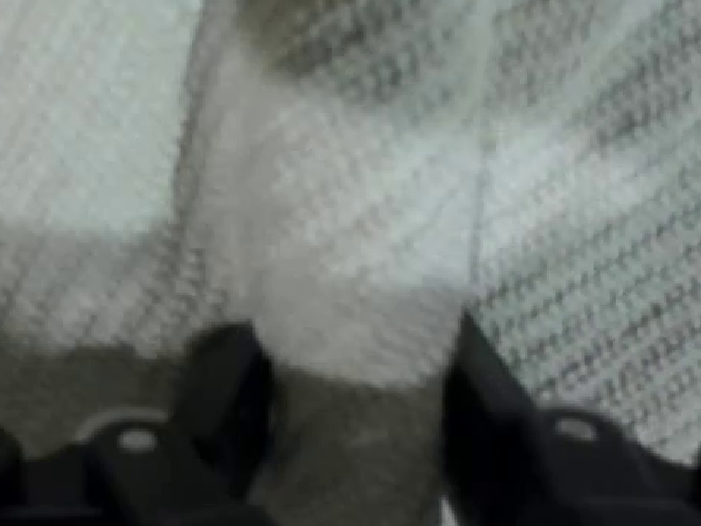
What depth would a depth sensor at the camera report for the towel at (41,79)? Round it. Reply in plain English. Close to 0.13 m.
For pixel (340,161) and pixel (575,260), which is farther from the camera? Reply in plain English. Pixel (575,260) sits farther back.
Tell which is farther away: pixel (401,517) or pixel (612,345). Reply in plain English. Pixel (612,345) is the farther one.
